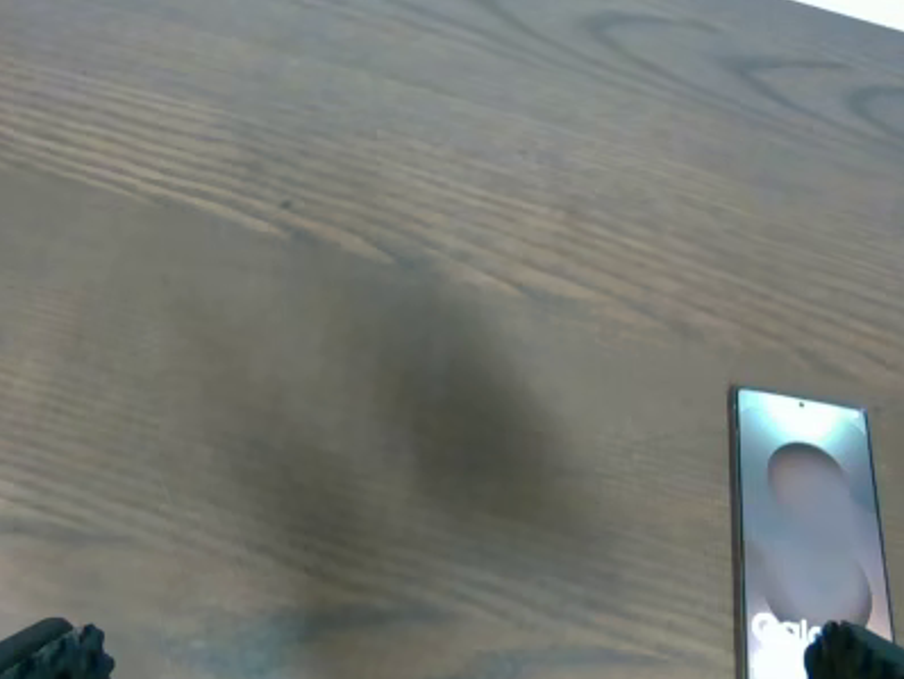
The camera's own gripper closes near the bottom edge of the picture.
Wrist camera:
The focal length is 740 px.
[request] How much more forward travel do the fingers need to be level with the phone located at column 805, row 496, in inches? Number only.
[reply] 10.1
[request] From the wrist camera, does the phone located at column 805, row 496 show up left or right of the gripper?
[reply] right
